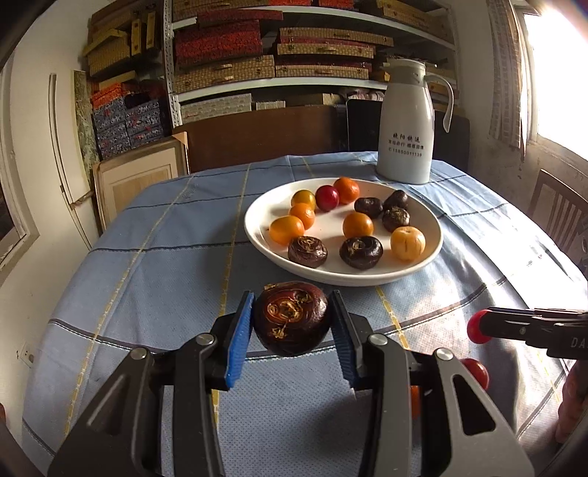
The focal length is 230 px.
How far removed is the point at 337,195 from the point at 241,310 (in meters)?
0.269

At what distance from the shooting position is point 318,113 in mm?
1075

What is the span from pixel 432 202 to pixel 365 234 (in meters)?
0.230

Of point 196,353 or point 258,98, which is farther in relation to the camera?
point 258,98

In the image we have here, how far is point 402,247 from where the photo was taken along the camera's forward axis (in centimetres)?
21.8

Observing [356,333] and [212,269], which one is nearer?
[356,333]

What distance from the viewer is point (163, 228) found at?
0.349 meters

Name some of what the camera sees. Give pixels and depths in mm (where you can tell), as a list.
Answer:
- round table [147,257]: 281 mm
- white oval plate [434,239]: 231 mm
- white thermos jug [404,125]: 396 mm
- wooden chair [559,213]
- dark brown water chestnut [290,323]

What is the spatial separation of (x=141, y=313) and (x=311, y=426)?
202 mm

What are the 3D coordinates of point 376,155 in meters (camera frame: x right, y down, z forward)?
(0.266, -0.267, 0.631)

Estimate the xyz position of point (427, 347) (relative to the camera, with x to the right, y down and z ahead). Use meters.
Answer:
(0.118, 0.091, 0.153)

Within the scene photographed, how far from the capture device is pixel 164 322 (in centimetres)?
19.3

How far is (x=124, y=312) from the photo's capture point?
0.199 meters

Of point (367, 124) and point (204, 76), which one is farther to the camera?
point (367, 124)

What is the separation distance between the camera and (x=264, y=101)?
1.080 m

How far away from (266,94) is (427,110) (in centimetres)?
98.8

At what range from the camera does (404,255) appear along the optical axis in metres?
0.219

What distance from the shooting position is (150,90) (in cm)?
99.0
